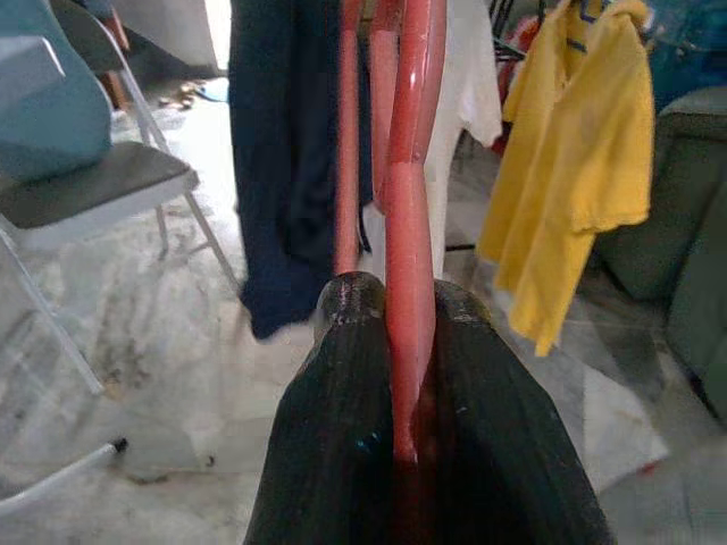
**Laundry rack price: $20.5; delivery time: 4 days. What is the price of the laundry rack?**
The laundry rack costs $20.5.

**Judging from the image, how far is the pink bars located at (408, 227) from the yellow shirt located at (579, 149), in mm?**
794 mm

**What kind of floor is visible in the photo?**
The floor is a pale, marbled hard surface with some stains on it.

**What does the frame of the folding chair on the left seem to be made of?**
Painted metal

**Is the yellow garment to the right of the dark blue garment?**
Yes, it is.

